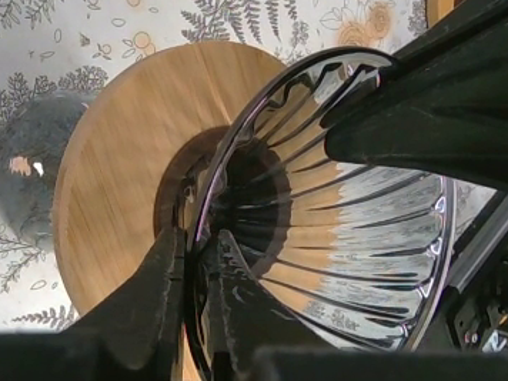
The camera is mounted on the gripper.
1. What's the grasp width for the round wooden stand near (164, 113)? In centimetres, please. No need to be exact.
around 4 centimetres
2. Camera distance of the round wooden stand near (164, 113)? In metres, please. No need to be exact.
around 0.18 metres
